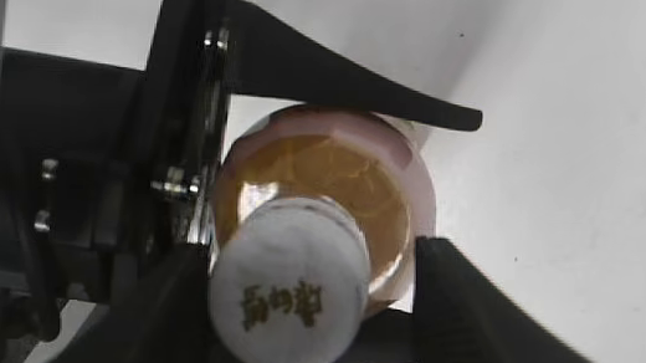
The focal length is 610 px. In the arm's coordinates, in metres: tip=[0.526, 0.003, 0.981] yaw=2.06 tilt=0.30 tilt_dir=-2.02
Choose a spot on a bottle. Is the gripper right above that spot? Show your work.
Bottle: at (295, 303)
Where the gripper would land: (312, 285)
Offset right in the image ≈ -0.001 m
Offset up in the image ≈ 0.002 m
Image right, in the arm's axes = (cos(yaw), sin(yaw)) = (cos(2.06), sin(2.06)) = (-0.470, 0.883)
Image up, in the arm's axes = (-sin(yaw), cos(yaw)) = (-0.883, -0.470)
Move = offset right × image right + offset up × image up = -0.001 × (-0.470, 0.883) + 0.002 × (-0.883, -0.470) = (-0.001, -0.002) m
Target = tip + move = (0.526, 0.003) + (-0.001, -0.002) = (0.525, 0.001) m
Length of the move = √((-0.001)² + (-0.002)²) = 0.002 m
Lined up (within 0.02 m)? 0.002 < 0.02, so yes
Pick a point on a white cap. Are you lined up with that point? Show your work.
White cap: at (292, 274)
Where the gripper would land: (312, 285)
Offset right in the image ≈ -0.002 m
Offset up in the image ≈ 0.008 m
Image right, in the arm's axes = (cos(yaw), sin(yaw)) = (cos(2.06), sin(2.06)) = (-0.470, 0.883)
Image up, in the arm's axes = (-sin(yaw), cos(yaw)) = (-0.883, -0.470)
Move = offset right × image right + offset up × image up = -0.002 × (-0.470, 0.883) + 0.008 × (-0.883, -0.470) = (-0.006, -0.006) m
Target = tip + move = (0.526, 0.003) + (-0.006, -0.006) = (0.520, -0.003) m
Length of the move = √((-0.006)² + (-0.006)²) = 0.008 m
Lined up (within 0.02 m)? 0.008 < 0.02, so yes
